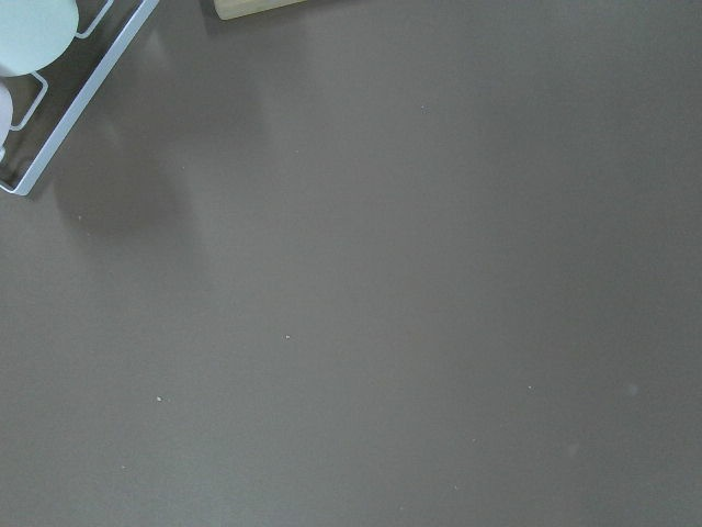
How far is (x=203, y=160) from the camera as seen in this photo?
39.7 cm

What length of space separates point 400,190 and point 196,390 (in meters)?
0.220

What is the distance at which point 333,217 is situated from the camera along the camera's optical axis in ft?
1.294

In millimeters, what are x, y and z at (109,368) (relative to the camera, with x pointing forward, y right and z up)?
(394, -187, -79)

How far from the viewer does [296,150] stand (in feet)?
1.298

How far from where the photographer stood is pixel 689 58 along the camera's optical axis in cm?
39.3

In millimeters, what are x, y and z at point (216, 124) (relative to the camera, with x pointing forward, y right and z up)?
(397, -105, 110)

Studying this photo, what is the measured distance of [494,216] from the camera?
39.3 cm

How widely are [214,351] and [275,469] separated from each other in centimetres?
10.2

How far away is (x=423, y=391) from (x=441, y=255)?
0.105 meters

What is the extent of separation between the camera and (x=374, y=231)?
15.50 inches

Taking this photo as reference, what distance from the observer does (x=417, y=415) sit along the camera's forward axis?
15.38 inches

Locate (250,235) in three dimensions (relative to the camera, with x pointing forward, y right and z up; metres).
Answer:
(0.395, -0.078, 0.024)

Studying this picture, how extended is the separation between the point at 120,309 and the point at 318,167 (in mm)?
189

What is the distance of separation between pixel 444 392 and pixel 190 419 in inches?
7.74

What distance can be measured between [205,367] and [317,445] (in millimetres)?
105

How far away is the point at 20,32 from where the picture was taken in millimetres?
293

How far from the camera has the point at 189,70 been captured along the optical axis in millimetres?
398
